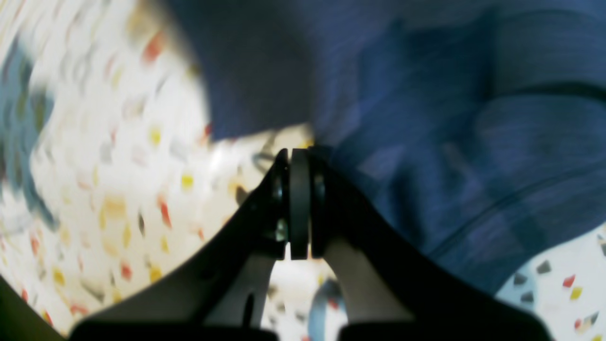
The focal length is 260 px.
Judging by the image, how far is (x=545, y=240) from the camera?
0.13m

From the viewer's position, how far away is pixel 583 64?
0.396ft

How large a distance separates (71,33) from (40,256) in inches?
6.26

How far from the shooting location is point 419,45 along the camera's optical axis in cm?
13.5

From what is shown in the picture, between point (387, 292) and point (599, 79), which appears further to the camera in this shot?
point (599, 79)

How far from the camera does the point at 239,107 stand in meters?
0.16

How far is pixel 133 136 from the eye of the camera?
16.6 centimetres

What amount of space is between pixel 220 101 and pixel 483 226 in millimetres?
163

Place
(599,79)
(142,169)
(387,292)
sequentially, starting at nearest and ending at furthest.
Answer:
(387,292) < (599,79) < (142,169)

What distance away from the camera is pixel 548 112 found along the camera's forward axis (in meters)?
0.13

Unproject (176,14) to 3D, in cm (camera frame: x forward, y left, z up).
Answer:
(15.4, 7.6, 9.4)

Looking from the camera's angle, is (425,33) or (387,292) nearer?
(387,292)

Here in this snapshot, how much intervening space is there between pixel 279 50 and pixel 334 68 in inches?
1.31

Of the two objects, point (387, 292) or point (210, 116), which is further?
point (210, 116)

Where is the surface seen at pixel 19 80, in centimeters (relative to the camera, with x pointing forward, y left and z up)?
(17.4, 19.6, 6.2)

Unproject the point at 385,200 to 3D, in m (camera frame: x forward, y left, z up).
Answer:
(0.141, -0.044, -0.016)

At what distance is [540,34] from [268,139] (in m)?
0.15

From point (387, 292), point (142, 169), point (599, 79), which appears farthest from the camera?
point (142, 169)

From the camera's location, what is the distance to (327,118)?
14.5 cm

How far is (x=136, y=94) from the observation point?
16.4 cm

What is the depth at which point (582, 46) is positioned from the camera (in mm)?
120

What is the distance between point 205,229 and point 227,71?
0.322 ft

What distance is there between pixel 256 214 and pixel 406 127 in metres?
0.10
